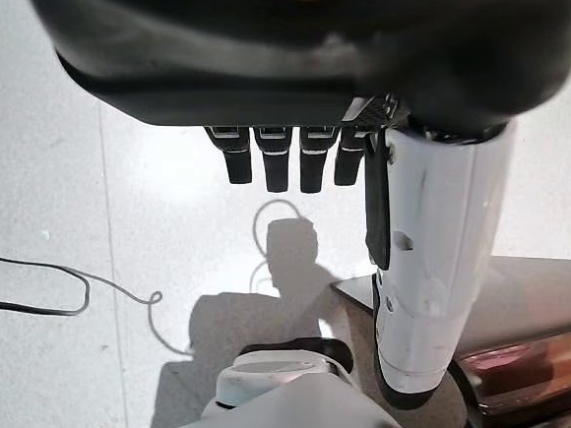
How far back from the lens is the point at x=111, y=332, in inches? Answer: 20.9
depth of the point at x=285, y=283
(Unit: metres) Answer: 0.550
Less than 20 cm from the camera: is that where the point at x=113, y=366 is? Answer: no
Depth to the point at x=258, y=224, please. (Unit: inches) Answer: 22.6
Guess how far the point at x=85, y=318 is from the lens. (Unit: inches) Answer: 21.1
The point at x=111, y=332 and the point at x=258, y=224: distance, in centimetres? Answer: 29.2
